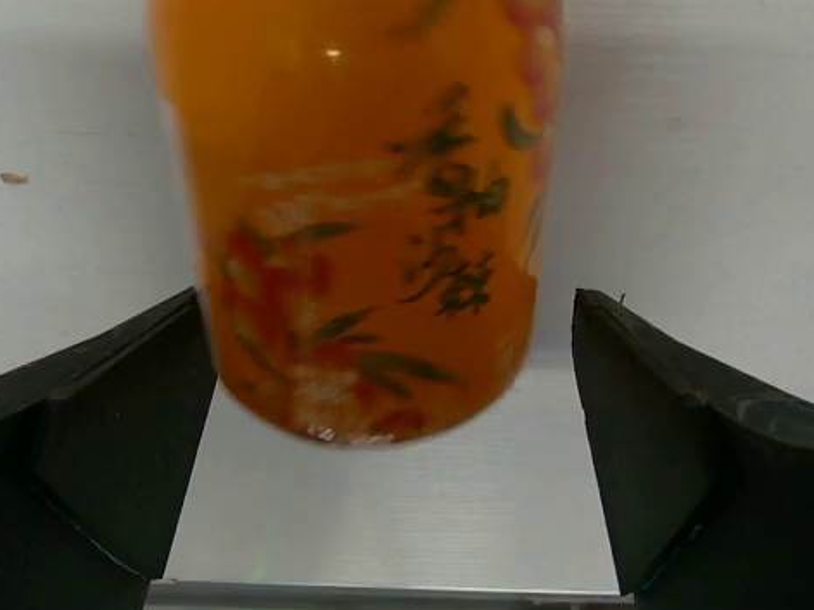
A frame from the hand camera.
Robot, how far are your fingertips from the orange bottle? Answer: Approximately 7.7 centimeters.
